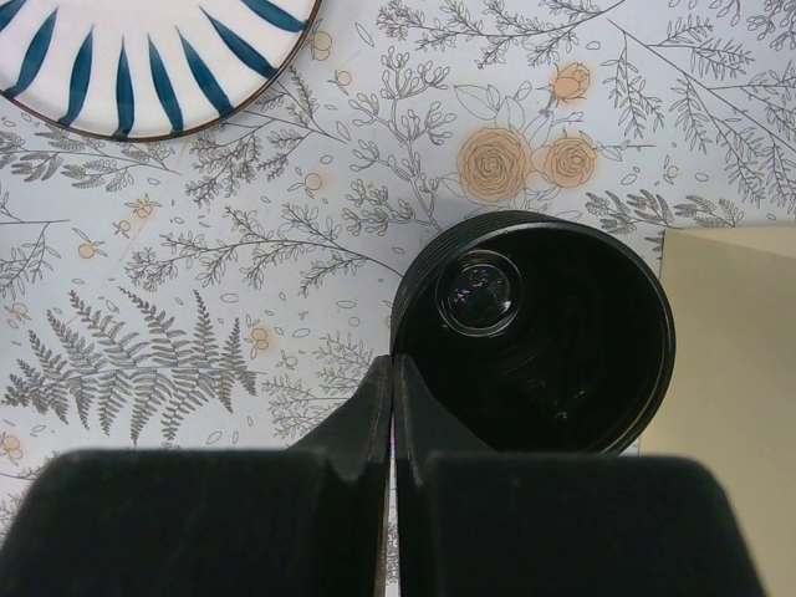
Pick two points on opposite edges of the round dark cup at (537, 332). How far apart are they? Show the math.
Real size ≈ 8.8 cm
Edges: (392, 327), (674, 337)
Apparent size = √((674 − 392)² + (337 − 327)²) = 282 px
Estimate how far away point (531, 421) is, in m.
0.184
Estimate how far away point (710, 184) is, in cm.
26.4
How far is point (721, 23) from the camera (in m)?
0.243
